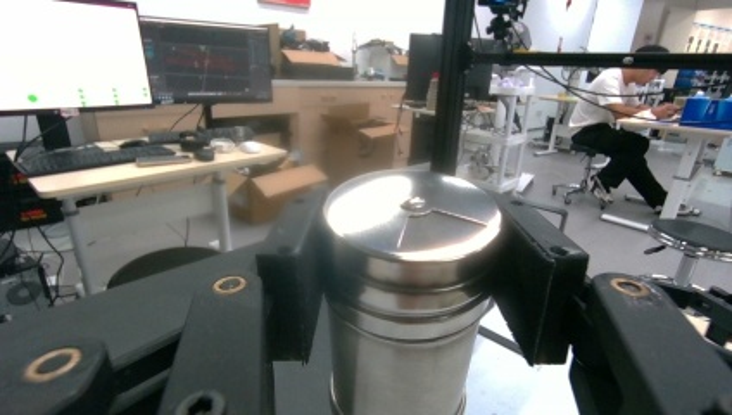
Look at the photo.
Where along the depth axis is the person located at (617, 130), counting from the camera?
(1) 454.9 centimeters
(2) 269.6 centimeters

(2) 269.6 centimeters

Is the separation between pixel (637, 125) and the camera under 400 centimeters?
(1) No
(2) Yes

(2) Yes

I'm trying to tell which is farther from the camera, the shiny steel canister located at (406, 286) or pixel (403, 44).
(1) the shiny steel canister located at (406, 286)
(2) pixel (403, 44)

(2) pixel (403, 44)

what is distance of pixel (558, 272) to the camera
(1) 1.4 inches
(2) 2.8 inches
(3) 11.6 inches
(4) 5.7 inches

(2) 2.8 inches

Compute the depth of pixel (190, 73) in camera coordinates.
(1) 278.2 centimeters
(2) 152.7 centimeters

(2) 152.7 centimeters

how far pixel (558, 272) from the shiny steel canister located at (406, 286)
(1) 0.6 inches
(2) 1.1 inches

(2) 1.1 inches

